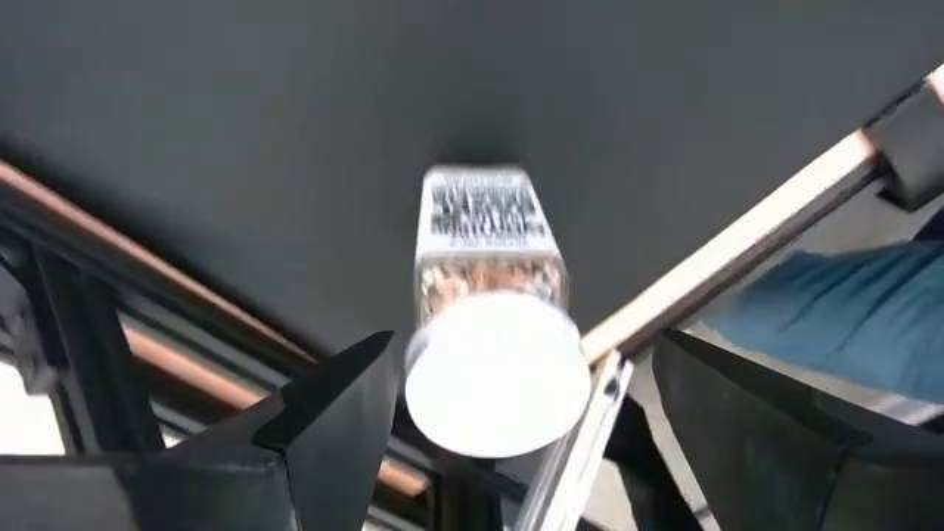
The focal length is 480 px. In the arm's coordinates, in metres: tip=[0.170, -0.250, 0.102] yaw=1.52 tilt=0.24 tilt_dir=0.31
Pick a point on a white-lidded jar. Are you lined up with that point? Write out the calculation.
White-lidded jar: pixel (496, 363)
Spot straight below the gripper: (517, 344)
Gap right in the image ≈ -0.006 m
Gap up in the image ≈ -0.004 m
Image right, in the arm's axes = (cos(yaw), sin(yaw)) = (cos(1.52), sin(1.52)) = (0.051, 0.999)
Image up, in the arm's axes = (-sin(yaw), cos(yaw)) = (-0.999, 0.051)
Move = gap right × image right + gap up × image up = -0.006 × (0.051, 0.999) + (-0.004) × (-0.999, 0.051) = (0.004, -0.006) m
Target = tip + move = (0.170, -0.250) + (0.004, -0.006) = (0.174, -0.256) m
Length of the move = √(0.004² + (-0.006)²) = 0.007 m
Lined up (within 0.02 m)? 0.007 < 0.02, so yes
